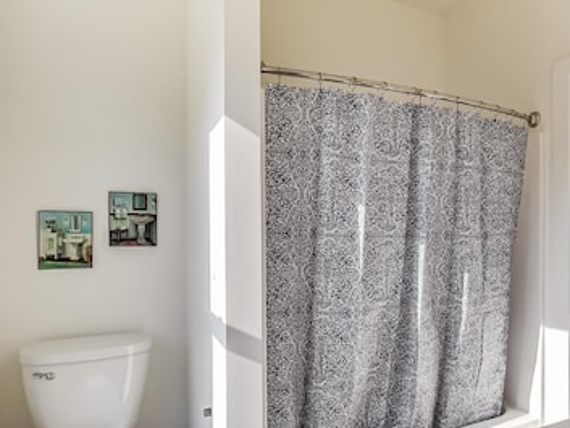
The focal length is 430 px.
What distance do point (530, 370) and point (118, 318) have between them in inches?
76.7

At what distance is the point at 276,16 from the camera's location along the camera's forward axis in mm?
2288

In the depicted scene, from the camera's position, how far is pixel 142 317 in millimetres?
2099

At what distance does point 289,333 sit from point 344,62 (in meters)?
1.56

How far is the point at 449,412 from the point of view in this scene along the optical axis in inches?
70.1

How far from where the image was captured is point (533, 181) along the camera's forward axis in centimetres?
194

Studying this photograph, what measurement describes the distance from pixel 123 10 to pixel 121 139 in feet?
1.94

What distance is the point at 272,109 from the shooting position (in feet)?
5.15

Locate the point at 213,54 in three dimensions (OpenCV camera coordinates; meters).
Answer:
(-0.22, -0.53, 1.53)

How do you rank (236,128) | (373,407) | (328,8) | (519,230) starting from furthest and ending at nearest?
(328,8)
(519,230)
(373,407)
(236,128)

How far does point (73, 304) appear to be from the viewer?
202cm

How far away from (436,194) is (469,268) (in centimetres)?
37

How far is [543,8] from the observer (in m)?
1.91

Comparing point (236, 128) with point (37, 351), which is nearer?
point (236, 128)

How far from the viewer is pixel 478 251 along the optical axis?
5.90 feet

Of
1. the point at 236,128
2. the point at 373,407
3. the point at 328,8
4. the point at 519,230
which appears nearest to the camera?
the point at 236,128

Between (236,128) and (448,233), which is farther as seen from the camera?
(448,233)

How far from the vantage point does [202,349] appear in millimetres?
1736

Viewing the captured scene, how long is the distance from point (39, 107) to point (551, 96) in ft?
7.38

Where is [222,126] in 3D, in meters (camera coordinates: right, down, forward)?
(-0.18, -0.26, 1.39)

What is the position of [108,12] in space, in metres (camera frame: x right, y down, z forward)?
(-0.76, -0.90, 2.13)

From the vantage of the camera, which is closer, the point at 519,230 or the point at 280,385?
the point at 280,385

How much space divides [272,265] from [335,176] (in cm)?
40
